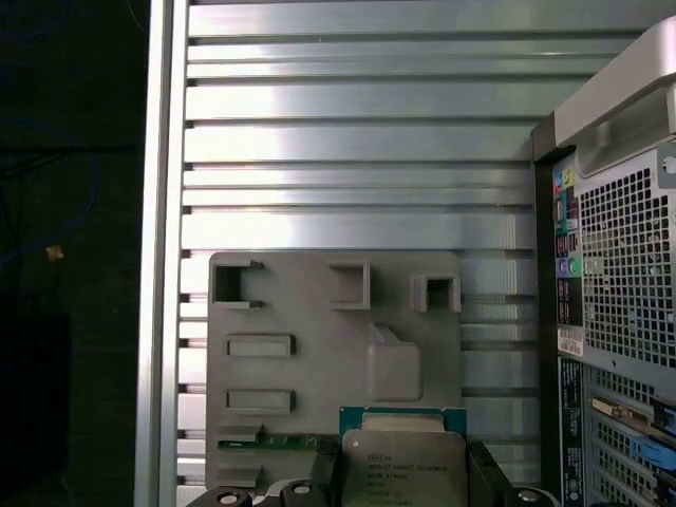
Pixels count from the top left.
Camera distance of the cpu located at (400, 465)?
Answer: approx. 0.120 metres
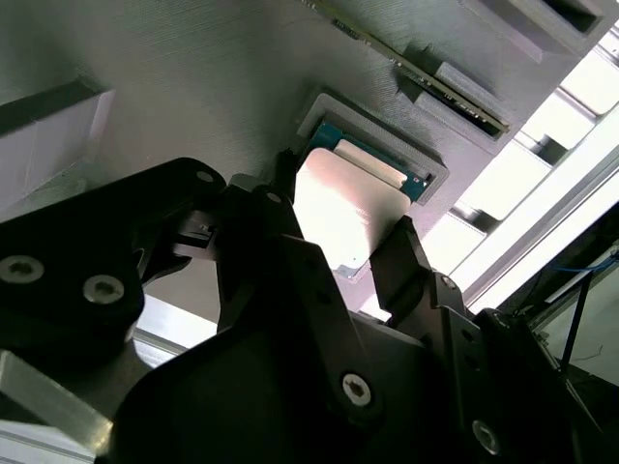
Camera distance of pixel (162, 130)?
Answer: approx. 0.148 metres
